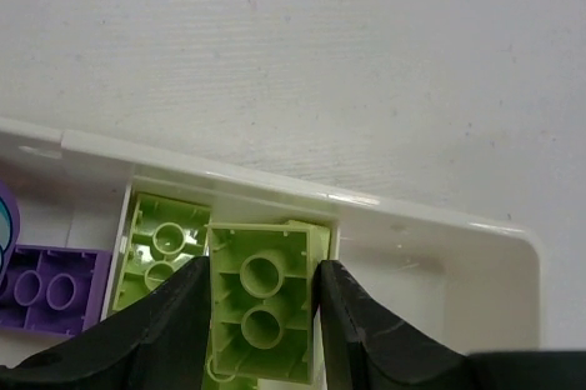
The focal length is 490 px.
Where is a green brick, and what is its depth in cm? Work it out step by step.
Pixel: (263, 263)
Edges: (254, 376), (270, 226)
Span in the image = sqrt((270 - 254)^2 + (376 - 226)^2) = 151 px
True span: about 4.4 cm
Depth = focal length * true span / span in the image = 490 * 4.4 / 151 = 14.3 cm
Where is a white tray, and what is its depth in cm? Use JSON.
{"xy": [455, 273], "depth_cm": 25.5}
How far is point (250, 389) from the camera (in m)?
0.195
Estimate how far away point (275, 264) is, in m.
0.136
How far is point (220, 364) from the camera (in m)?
0.145
